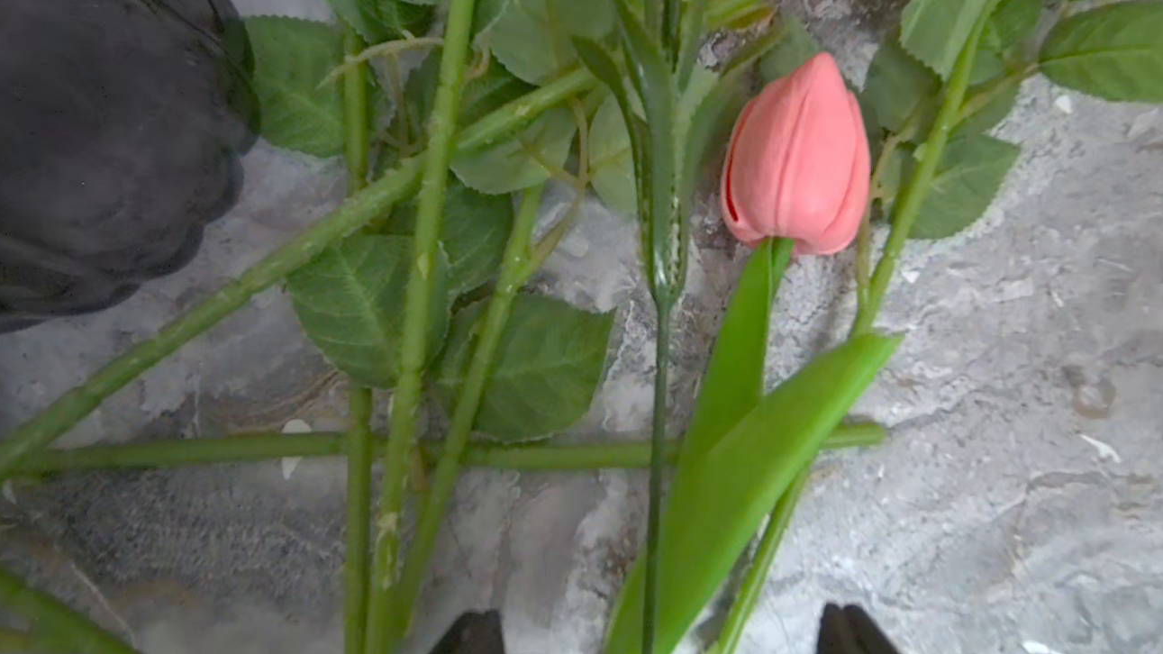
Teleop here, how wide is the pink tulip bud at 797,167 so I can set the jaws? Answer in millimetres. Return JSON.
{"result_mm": 33}
